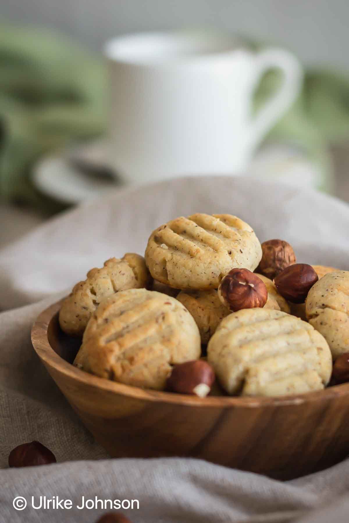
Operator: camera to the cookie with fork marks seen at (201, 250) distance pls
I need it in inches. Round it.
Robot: Roughly 14 in.
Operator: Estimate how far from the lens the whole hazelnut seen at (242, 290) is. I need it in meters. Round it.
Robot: Around 0.34 m.
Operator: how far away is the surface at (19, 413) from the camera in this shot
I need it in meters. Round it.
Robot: I'd say 0.39 m.
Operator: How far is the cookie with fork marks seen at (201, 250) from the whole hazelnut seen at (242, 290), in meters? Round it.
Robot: Looks like 0.03 m.
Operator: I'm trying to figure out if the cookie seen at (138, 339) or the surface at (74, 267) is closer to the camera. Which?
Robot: Should be the cookie seen at (138, 339).
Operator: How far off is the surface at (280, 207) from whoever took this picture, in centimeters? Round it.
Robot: It's about 48 cm away.
